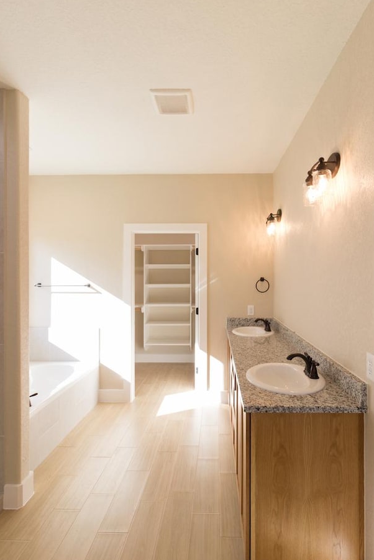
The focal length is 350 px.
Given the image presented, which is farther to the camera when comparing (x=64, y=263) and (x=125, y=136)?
(x=64, y=263)

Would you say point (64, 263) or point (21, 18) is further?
point (64, 263)

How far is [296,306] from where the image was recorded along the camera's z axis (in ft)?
9.68

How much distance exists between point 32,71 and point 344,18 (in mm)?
1741

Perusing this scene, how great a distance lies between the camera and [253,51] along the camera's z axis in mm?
1901

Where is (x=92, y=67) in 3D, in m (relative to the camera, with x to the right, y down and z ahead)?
(-0.56, -1.26, 2.04)

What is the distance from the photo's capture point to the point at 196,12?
63.7 inches

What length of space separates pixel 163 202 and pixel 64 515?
123 inches

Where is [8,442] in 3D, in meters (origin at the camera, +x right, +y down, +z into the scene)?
(-1.16, 1.05, 2.22)

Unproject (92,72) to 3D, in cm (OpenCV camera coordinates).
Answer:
(-58, -126, 209)

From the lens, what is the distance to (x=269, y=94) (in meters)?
2.35

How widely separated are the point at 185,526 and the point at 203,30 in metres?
2.72

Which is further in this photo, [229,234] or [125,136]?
[229,234]

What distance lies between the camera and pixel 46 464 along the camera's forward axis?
2729mm

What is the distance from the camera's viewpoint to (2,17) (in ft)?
5.44

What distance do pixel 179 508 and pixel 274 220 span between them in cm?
276

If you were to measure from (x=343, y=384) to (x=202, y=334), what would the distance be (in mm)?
2417

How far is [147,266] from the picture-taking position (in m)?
5.71

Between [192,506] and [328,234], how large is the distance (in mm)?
1913

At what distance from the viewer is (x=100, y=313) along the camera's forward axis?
4.08 meters

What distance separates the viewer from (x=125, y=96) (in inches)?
93.0

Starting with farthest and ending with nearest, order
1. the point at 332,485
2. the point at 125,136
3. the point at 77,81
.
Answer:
1. the point at 125,136
2. the point at 77,81
3. the point at 332,485

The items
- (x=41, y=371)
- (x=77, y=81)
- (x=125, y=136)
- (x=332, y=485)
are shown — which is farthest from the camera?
(x=41, y=371)
